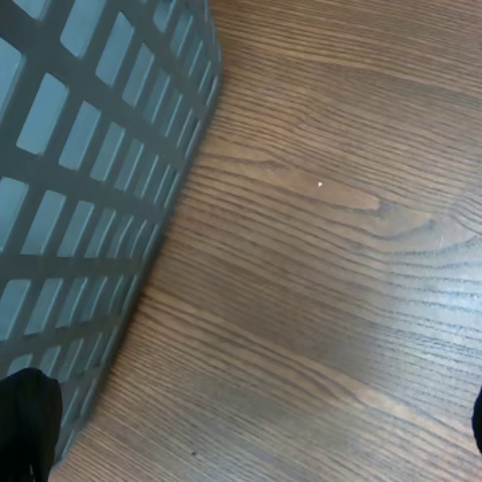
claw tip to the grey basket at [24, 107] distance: 11.5 cm.
